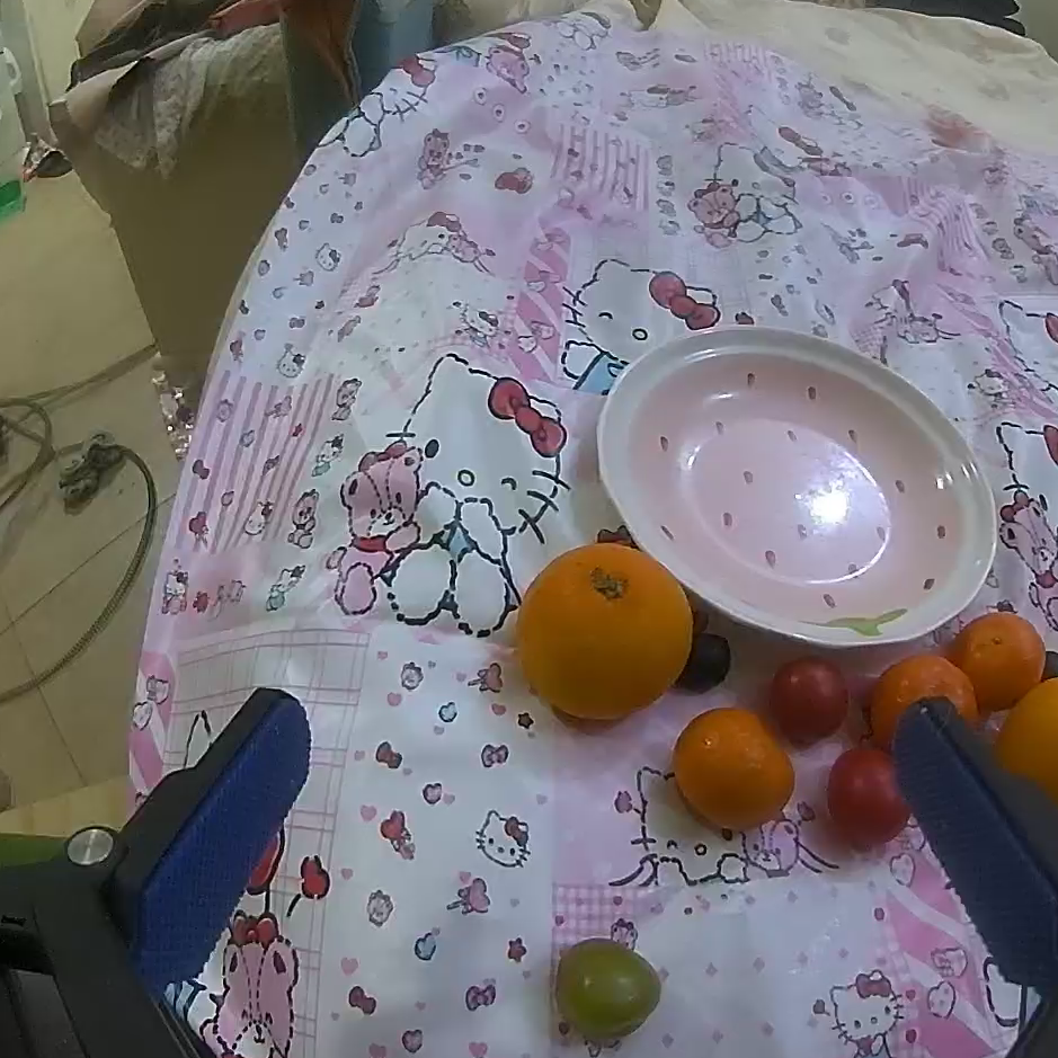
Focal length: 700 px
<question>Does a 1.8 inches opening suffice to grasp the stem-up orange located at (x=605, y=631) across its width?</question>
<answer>No</answer>
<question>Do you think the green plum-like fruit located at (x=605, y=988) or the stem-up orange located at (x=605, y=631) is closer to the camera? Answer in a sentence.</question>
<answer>From the camera's viewpoint, the closer of the green plum-like fruit located at (x=605, y=988) and the stem-up orange located at (x=605, y=631) is the green plum-like fruit.</answer>
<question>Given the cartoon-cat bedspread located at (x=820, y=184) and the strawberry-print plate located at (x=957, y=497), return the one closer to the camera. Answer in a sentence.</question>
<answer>Between the cartoon-cat bedspread located at (x=820, y=184) and the strawberry-print plate located at (x=957, y=497), the one that comes first in depth is the strawberry-print plate.</answer>
